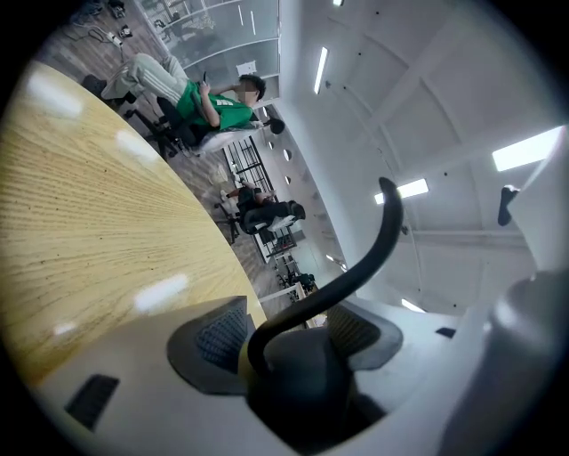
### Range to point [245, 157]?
It's roughly 15 feet from the lens.

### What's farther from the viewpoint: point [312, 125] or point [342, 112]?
That's point [312, 125].

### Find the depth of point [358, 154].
About 12 feet from the camera.

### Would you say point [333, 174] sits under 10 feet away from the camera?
Nope

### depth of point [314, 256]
20 feet.

